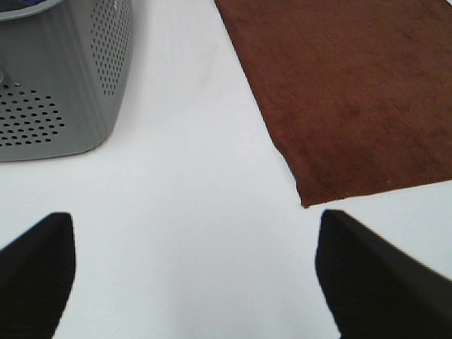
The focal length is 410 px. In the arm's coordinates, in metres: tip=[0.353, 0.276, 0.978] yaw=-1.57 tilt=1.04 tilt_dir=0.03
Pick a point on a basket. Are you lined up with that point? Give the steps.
Basket: pixel (32, 92)
Spot straight below the gripper: below the image
Gap right in the image ≈ -0.154 m
Gap up in the image ≈ 0.215 m
Image right, in the arm's axes = (cos(yaw), sin(yaw)) = (cos(-1.57), sin(-1.57)) = (0.001, -1.000)
Image up, in the arm's axes = (-sin(yaw), cos(yaw)) = (1.000, 0.001)
Move = gap right × image right + gap up × image up = -0.154 × (0.001, -1.000) + 0.215 × (1.000, 0.001) = (0.215, 0.154) m
Goal = tip + move = (0.353, 0.276) + (0.215, 0.154) = (0.568, 0.430) m
Length of the move = √(0.215² + 0.154²) = 0.264 m
Lined up (within 0.02 m)? 0.264 ≥ 0.02, so no
